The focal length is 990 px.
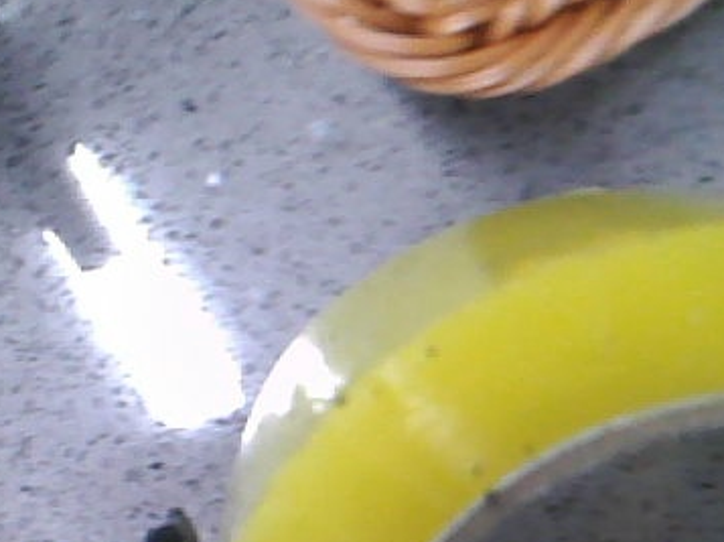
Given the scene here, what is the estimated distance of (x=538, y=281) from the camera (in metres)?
0.080

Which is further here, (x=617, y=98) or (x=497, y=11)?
(x=617, y=98)

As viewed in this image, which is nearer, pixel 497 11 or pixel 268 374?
pixel 497 11

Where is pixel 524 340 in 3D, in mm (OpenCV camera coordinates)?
(13, 5, 79)

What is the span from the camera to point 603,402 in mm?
79

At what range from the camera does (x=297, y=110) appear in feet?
0.712

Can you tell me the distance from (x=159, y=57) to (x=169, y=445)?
3.36 inches

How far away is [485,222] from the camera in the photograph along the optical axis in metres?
0.153

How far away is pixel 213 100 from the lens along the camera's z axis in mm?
217

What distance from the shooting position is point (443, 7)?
15.1cm

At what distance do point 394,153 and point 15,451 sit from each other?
10.7 centimetres

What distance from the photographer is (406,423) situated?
8.0 cm

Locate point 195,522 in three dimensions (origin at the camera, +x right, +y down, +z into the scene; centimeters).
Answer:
(-3.6, 5.5, 21.3)

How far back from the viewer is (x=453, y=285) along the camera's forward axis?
0.088 m

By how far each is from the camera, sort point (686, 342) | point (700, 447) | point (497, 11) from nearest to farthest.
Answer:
point (686, 342), point (497, 11), point (700, 447)

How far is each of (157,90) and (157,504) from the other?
0.091m

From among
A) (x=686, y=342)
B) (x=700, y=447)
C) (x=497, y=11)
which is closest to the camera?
(x=686, y=342)

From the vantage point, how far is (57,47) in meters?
0.217

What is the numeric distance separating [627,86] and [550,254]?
0.145 m

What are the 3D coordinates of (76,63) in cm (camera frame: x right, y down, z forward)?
(-6.3, -4.6, 21.7)

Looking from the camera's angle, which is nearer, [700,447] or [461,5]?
[461,5]

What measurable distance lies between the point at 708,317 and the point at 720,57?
15.3 cm

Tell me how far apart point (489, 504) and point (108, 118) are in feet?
0.525
